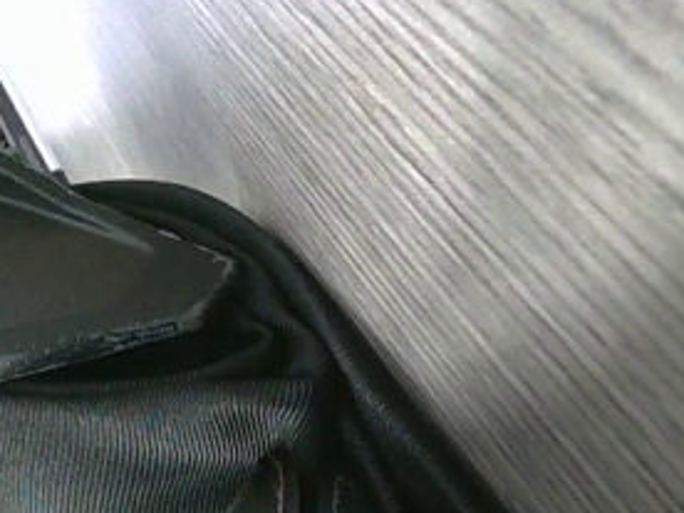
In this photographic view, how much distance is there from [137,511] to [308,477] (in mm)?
25

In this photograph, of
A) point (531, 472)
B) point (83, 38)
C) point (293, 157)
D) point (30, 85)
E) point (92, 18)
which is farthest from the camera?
point (30, 85)

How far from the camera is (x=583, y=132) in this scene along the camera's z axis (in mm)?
62

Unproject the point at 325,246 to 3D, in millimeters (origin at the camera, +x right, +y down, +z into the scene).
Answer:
(-2, -1, 123)

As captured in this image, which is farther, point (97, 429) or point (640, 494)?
point (97, 429)

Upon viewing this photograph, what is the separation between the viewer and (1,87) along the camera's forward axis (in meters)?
0.558

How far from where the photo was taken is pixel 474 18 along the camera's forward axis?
0.225 feet

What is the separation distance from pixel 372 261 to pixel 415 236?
15mm

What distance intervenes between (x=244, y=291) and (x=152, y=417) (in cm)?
2.4

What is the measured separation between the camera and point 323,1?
9.2cm

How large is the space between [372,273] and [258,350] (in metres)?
0.027

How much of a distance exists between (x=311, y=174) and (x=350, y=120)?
0.020m

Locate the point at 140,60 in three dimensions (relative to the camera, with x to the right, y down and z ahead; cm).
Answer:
(-3.7, -3.6, 18.3)

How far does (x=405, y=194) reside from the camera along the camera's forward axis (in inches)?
3.64

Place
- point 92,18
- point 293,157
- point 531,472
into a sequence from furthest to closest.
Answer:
1. point 92,18
2. point 293,157
3. point 531,472

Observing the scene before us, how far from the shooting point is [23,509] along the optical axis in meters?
0.137

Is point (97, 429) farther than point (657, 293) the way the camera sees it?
Yes

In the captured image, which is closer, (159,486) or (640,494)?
(640,494)

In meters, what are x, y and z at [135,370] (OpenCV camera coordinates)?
(-0.029, 0.016, 0.133)

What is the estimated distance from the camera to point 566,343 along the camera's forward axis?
0.075 metres

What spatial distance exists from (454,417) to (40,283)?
6.3cm

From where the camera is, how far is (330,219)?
0.381ft

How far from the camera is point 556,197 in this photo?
68 mm
